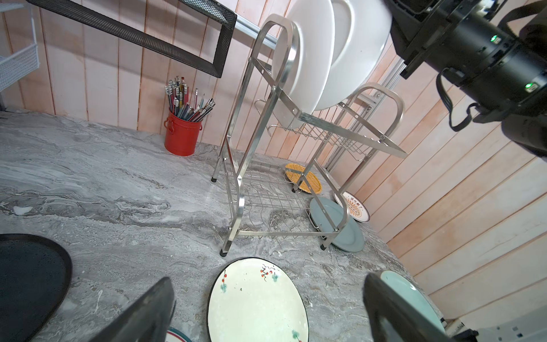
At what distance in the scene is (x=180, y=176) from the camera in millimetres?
538

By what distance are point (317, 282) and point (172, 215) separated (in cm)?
38.6

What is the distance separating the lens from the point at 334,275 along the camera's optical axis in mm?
525

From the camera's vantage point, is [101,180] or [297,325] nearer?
[297,325]

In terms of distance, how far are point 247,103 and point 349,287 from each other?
2.117ft

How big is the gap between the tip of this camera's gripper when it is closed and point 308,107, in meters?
0.253

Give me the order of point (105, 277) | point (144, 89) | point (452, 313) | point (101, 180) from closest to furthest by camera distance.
point (105, 277) < point (101, 180) < point (144, 89) < point (452, 313)

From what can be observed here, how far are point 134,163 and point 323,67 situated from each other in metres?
0.497

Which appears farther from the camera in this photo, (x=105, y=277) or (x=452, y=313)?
(x=452, y=313)

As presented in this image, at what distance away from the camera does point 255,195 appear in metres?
0.620

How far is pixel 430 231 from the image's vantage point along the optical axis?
712mm

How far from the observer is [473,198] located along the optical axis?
2.064ft

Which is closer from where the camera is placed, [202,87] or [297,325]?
[297,325]

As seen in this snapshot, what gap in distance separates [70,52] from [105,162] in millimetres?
268

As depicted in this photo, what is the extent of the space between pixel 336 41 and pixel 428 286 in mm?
856

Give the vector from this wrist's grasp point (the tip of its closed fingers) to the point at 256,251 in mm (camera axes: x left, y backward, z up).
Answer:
(26, -377, -121)

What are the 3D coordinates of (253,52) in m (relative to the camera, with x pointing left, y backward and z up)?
(0.030, -0.400, 0.243)

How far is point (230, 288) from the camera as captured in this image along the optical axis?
370mm

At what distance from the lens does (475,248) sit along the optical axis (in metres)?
0.614

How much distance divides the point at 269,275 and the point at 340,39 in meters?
0.425

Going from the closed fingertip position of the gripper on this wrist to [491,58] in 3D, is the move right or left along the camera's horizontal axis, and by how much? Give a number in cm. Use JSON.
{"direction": "right", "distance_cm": 25.0}

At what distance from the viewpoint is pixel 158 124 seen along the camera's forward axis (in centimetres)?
63.7

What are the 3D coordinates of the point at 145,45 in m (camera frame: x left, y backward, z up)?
(0.254, -0.396, 0.253)

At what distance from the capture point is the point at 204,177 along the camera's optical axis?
1.895 ft

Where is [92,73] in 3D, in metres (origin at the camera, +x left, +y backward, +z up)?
(0.460, -0.503, 0.253)

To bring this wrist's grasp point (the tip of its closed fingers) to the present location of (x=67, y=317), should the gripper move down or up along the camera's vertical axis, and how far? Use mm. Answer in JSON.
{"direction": "down", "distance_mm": 129}

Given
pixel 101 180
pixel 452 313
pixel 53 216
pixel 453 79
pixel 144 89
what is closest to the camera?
pixel 453 79
